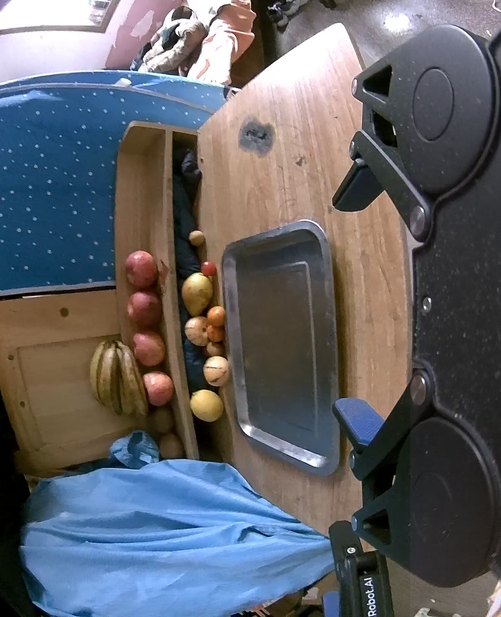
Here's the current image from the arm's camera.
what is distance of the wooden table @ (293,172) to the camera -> Depth: 324 mm.
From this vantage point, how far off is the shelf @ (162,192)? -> I'd say 468 mm.
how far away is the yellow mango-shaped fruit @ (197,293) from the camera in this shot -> That's 460 mm.
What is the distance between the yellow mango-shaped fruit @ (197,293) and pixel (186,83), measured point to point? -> About 513 mm apart.
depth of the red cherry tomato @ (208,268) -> Roughly 469 mm from the viewpoint.
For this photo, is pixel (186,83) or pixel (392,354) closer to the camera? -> Pixel (392,354) is nearer the lens.
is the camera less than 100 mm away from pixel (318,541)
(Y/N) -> N.
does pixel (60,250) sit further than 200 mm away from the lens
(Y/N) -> Y.
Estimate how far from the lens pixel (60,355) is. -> 447 mm, roughly.
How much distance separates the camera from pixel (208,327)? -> Its depth is about 471 mm.
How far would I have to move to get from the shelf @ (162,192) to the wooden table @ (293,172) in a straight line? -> Approximately 265 mm.
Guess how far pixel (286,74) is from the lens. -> Looks like 302 mm.
